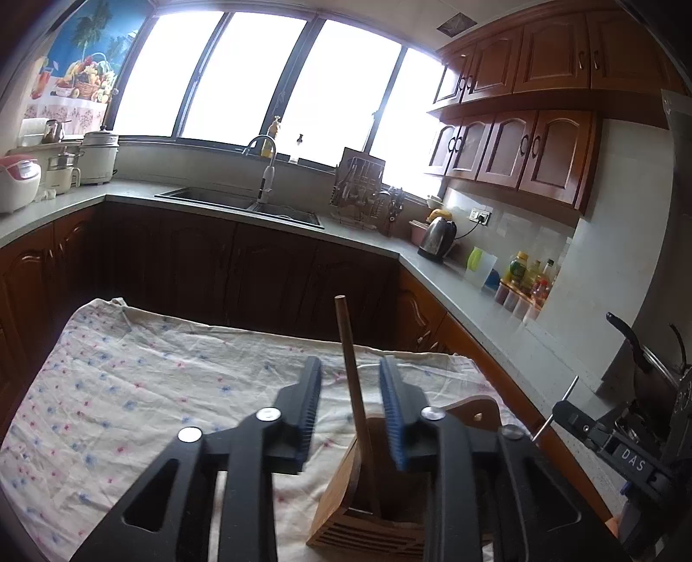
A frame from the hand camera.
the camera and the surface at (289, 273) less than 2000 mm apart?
yes
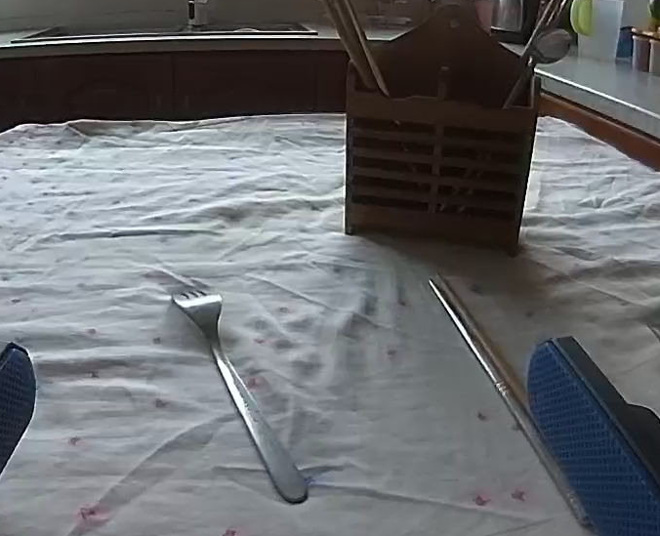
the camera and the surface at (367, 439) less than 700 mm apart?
yes
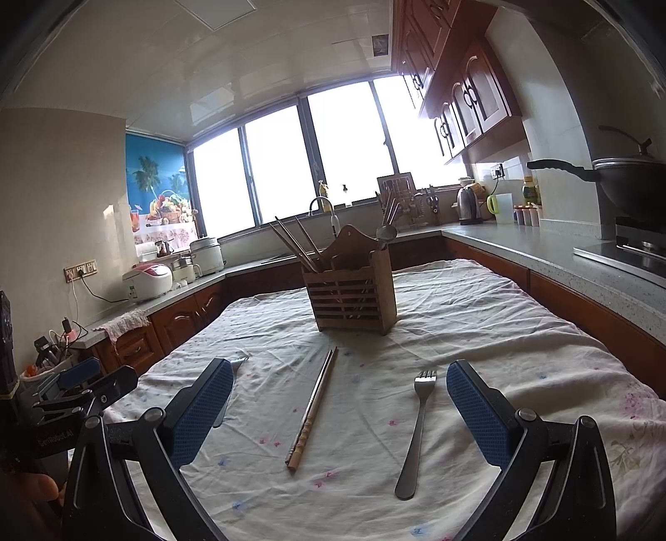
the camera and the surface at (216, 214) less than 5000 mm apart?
yes
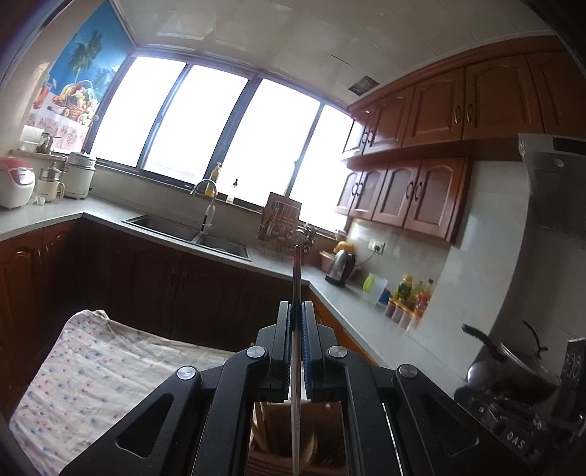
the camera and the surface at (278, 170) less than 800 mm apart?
no
